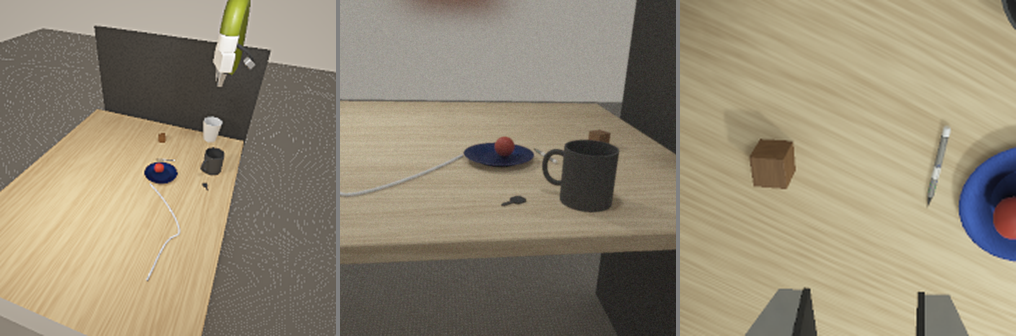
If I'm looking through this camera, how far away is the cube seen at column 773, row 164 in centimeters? 51.5
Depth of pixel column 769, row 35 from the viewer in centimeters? 48.0
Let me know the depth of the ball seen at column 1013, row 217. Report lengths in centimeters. 49.0
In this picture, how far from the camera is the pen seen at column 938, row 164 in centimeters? 51.3
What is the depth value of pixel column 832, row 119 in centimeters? 51.8
